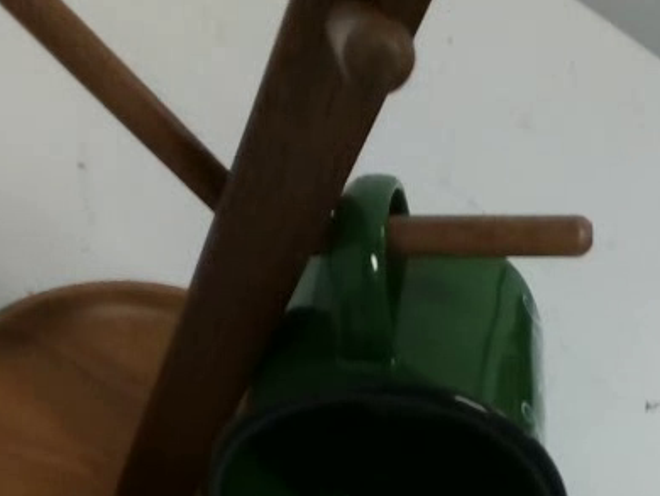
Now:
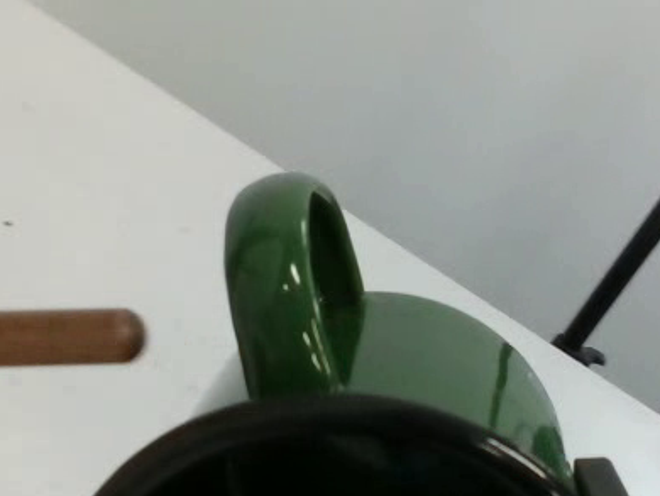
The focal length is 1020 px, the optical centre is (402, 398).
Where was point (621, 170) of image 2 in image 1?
out of view
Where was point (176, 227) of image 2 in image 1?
[444, 39]
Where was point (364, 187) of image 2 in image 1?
out of view
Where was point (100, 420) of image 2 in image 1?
hidden
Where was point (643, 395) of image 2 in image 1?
out of view
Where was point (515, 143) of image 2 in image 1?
out of view
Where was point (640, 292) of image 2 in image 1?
out of view
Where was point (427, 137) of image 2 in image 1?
out of view
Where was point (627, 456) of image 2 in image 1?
out of view
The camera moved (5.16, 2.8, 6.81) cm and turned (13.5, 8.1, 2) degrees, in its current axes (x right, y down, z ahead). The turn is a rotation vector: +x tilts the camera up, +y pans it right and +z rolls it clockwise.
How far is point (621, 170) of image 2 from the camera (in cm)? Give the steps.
Same point in image 1: out of view, so can't triangulate
Depth by eye ≈ 95.6 cm
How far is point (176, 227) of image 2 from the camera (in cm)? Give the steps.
Same point in image 1: (444, 39)
Lens distortion: small
With the camera's turn undone = (444, 39) rotated by (-13.5, -8.1, -2) degrees = (292, 293)
Parallax in x = 292 - 176 = 116 px
Pixels from centre = 292 - 402 = -110 px
Depth = (focal length * move right - pixels from centre * move ahead) / parallax = (1020 * 5.16 - (-110) * 6.81) / 116 = (5263.2 - (-749.1)) / 116 = 6012.3 / 116 = 51.8 cm
